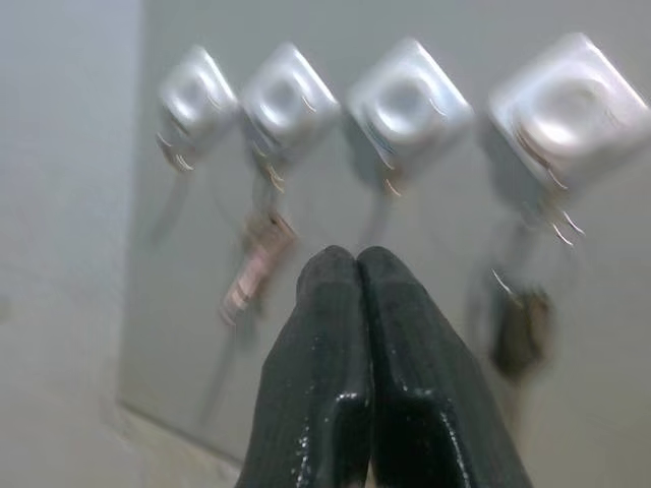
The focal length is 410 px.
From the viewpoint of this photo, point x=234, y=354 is 23.4 centimeters away.
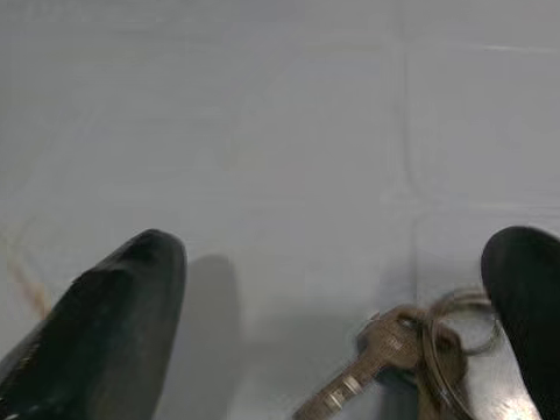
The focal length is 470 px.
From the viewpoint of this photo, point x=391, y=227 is 14.6 centimeters away.
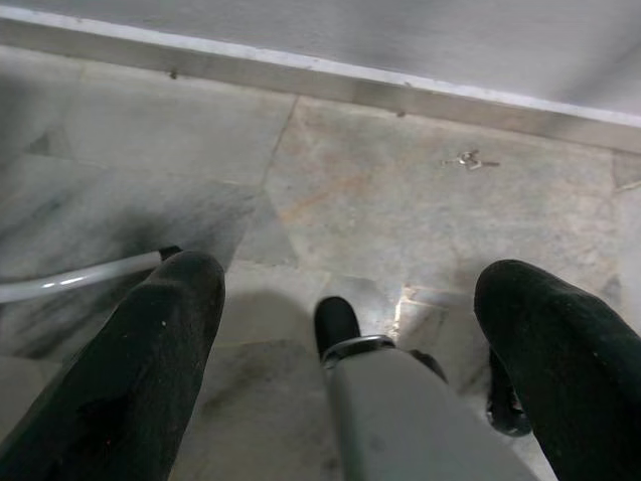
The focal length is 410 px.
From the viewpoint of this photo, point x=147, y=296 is 7.3 centimeters away.
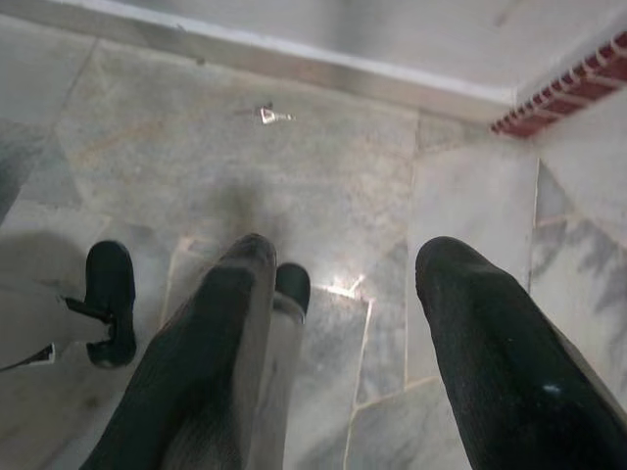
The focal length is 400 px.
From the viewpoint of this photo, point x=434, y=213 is 65.2 centimeters away.
